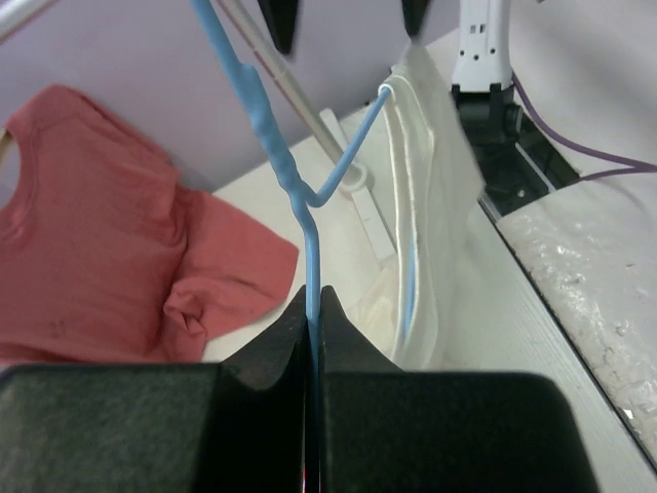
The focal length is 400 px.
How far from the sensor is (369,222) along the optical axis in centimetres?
62.8

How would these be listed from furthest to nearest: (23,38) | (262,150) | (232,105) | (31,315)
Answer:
(262,150) → (232,105) → (23,38) → (31,315)

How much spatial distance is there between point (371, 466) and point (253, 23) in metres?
0.490

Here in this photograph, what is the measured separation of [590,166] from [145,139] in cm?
72.8

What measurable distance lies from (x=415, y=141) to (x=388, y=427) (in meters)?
0.189

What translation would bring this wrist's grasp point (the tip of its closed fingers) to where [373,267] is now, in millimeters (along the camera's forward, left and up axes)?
(463, -66, -3)

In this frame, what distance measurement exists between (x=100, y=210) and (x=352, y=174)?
39.3 centimetres

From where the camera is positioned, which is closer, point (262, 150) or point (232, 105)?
point (232, 105)

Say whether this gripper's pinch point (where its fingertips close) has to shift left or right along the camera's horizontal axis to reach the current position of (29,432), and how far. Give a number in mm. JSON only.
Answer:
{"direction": "left", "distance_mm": 16}

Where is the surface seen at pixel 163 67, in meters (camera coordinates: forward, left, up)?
(0.653, 0.282, 0.300)

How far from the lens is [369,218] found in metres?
0.631

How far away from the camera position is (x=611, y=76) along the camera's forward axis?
1.920 ft

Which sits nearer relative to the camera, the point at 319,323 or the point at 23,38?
the point at 319,323

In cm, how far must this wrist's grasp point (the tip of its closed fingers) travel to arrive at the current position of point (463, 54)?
42.5

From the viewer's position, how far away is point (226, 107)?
0.742 metres

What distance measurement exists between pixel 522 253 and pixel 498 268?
0.036 m

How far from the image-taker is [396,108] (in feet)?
0.660

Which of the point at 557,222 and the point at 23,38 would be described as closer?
the point at 557,222

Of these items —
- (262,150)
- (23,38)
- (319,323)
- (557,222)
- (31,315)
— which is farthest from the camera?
(262,150)

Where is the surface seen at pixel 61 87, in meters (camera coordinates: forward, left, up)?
(0.597, 0.413, 0.244)

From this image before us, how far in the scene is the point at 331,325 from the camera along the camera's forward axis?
10.6 centimetres

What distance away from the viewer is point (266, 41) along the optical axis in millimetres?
450

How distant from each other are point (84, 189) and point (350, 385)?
0.665 m

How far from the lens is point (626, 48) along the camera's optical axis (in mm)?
595

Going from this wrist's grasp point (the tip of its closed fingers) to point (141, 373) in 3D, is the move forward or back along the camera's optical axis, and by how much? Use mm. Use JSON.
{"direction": "back", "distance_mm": 114}

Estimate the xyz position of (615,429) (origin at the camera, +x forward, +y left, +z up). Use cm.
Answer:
(41.2, -29.2, -18.7)

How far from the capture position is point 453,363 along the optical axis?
504mm
